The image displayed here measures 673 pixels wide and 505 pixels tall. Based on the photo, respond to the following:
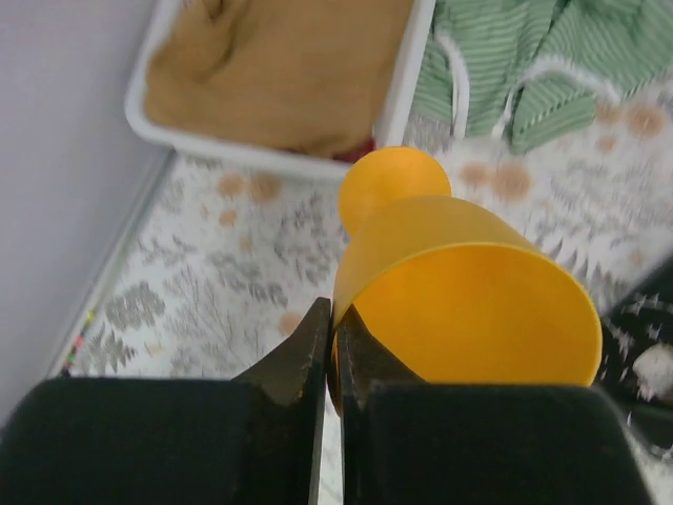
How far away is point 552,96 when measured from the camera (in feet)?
1.449

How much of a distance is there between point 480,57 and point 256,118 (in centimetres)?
26.9

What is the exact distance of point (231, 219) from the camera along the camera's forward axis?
18.34 inches

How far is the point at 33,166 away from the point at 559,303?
43.0 centimetres

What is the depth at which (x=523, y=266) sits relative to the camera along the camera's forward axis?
0.158 meters

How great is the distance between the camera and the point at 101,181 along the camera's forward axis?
447mm

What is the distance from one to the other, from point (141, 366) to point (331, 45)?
403 millimetres

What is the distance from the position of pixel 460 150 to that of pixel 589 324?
37.6cm

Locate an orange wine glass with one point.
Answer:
[463, 284]

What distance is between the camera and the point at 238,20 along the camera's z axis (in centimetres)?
43.7

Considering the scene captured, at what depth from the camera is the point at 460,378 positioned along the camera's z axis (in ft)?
0.526

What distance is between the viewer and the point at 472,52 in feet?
1.528

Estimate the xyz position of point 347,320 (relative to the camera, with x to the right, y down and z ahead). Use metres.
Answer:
(0.002, 0.018, 0.119)

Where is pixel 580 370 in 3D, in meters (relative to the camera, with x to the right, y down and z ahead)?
(0.076, 0.036, 0.128)

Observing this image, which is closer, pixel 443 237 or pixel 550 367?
pixel 443 237

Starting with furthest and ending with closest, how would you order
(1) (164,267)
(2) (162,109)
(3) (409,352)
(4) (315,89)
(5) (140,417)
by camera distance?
1. (1) (164,267)
2. (4) (315,89)
3. (2) (162,109)
4. (3) (409,352)
5. (5) (140,417)

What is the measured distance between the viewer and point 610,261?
0.435 meters

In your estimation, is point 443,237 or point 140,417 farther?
point 443,237
